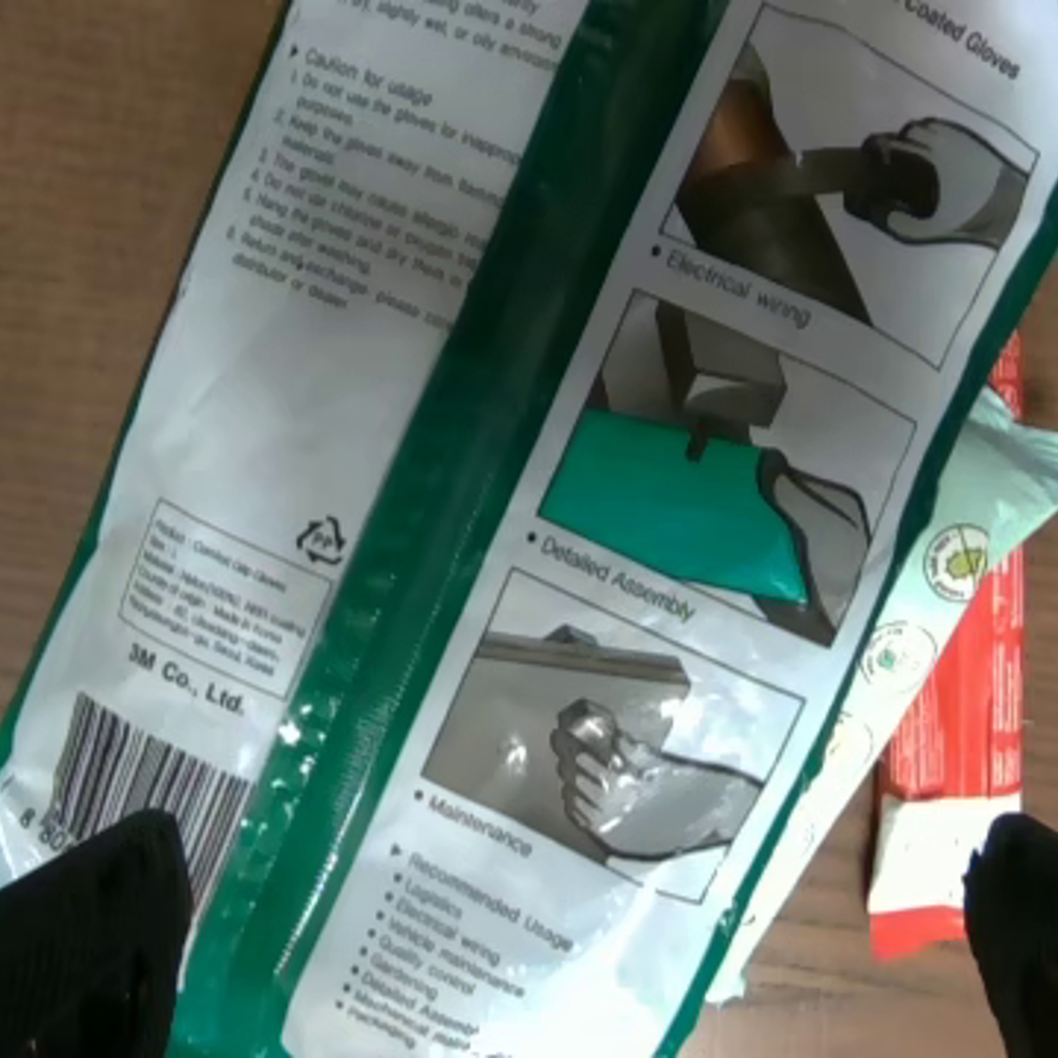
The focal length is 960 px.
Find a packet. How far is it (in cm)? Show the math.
Position in the image: (365, 603)
Endpoints: (181, 291), (871, 620)
Apparent span = √((871 − 181)² + (620 − 291)²) = 764 px
Actual span ≈ 12.7 cm
Distance from the camera = focal length × actual span / apparent span = 960 × 12.7 / 764 = 16.0 cm
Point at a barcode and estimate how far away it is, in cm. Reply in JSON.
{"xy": [124, 774], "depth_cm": 16.5}
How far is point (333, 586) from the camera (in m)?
0.156
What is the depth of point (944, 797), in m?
0.183
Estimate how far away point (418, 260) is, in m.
0.152
